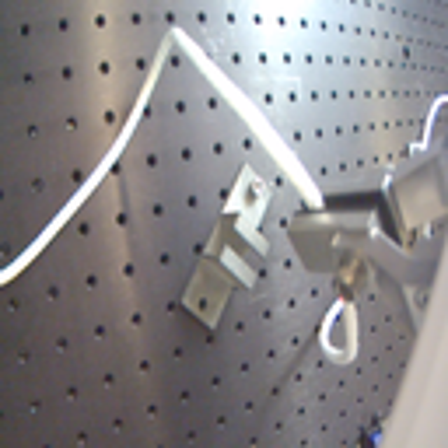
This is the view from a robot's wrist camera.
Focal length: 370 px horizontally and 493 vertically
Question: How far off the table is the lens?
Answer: 23 centimeters

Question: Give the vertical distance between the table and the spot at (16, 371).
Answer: 0 centimeters

